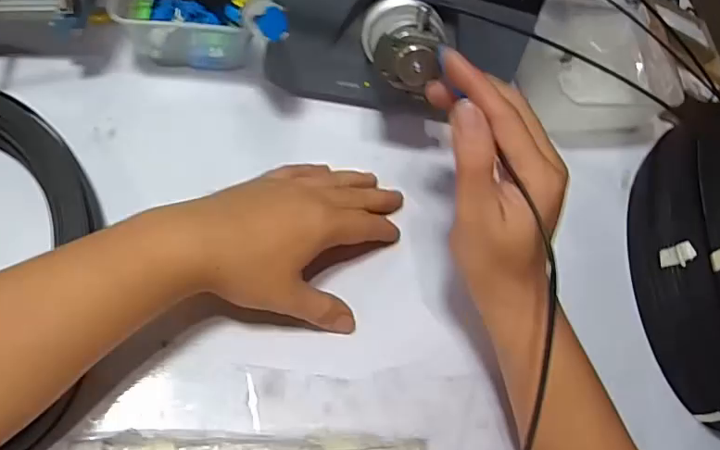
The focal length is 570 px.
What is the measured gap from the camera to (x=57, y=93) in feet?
1.333

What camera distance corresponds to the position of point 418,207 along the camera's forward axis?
447 mm

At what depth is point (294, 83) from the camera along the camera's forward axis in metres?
0.451

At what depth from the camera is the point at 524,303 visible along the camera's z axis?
33.2 centimetres

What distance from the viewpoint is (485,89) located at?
30.9 cm

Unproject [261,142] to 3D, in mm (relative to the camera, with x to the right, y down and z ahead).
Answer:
(-75, -64, 434)

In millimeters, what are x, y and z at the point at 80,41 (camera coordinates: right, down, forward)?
(-229, -163, 429)

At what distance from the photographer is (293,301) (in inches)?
13.61

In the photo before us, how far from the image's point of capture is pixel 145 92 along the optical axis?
0.428 meters

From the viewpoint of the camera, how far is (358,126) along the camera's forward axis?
46.7cm

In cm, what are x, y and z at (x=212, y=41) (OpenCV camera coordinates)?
(-11.0, -14.7, 42.7)

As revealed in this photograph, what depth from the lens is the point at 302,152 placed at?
1.444 ft
